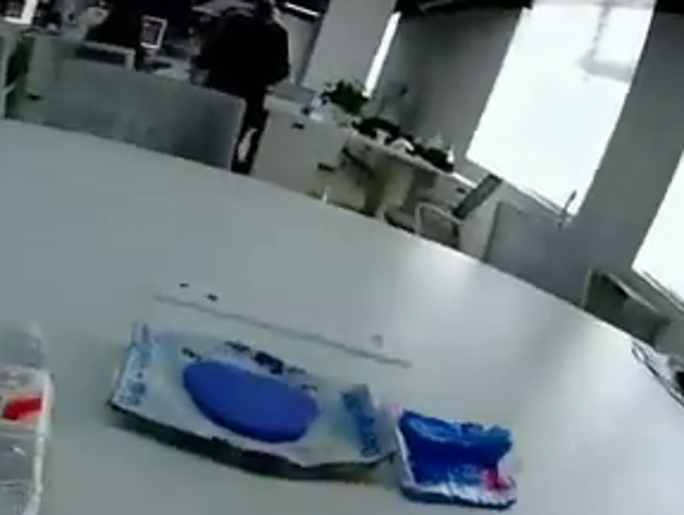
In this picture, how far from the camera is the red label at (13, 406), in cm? That's 20.3 centimetres.
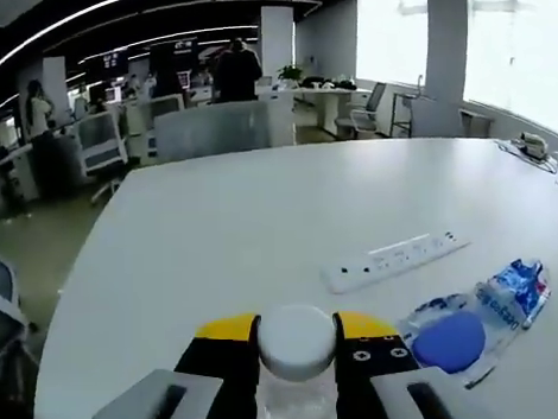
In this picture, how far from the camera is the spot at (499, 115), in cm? That's 158.4 centimetres.
